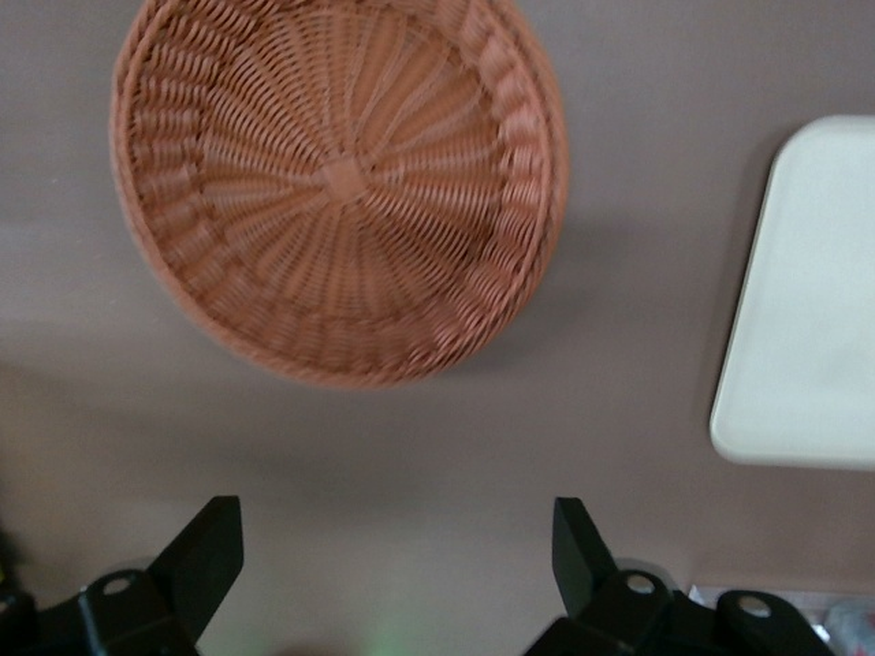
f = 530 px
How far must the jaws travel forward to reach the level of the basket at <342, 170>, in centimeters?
24.1
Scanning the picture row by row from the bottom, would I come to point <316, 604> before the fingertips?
yes
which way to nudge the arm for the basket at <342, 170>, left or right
left
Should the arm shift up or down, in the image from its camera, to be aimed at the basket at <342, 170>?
up
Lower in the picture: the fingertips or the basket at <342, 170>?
the fingertips
